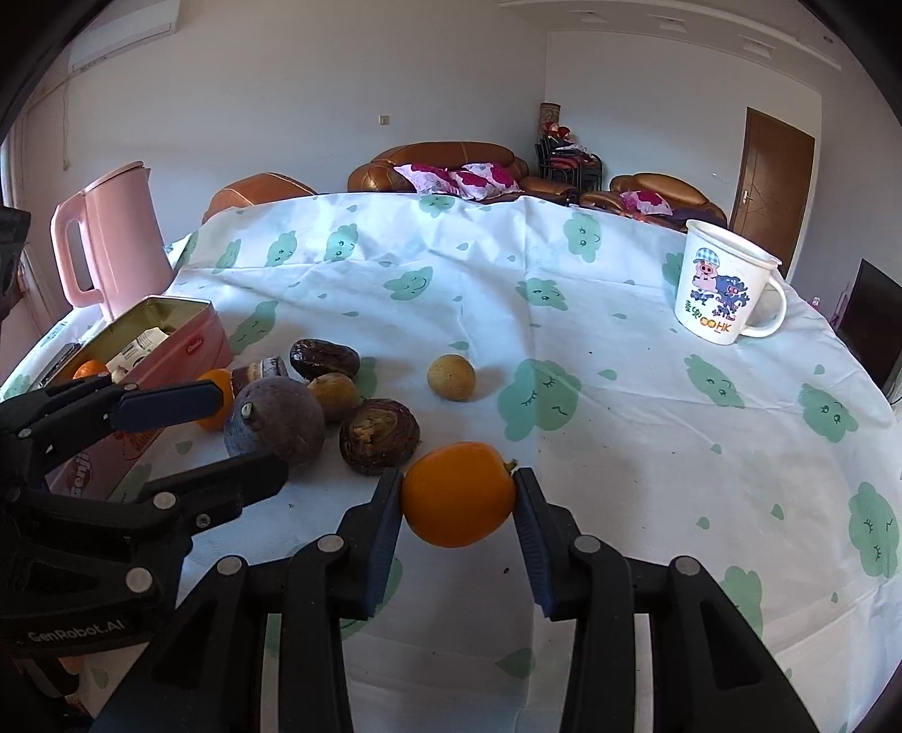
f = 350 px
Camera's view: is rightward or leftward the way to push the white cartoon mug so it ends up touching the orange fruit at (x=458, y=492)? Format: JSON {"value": "leftward"}
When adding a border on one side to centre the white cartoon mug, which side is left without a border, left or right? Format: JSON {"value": "left"}
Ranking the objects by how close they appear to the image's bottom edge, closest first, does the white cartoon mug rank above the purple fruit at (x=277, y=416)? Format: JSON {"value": "no"}
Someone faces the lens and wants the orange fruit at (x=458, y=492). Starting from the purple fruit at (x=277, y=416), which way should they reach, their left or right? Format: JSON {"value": "left"}
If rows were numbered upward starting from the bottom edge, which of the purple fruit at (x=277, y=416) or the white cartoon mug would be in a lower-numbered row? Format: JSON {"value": "the purple fruit"}
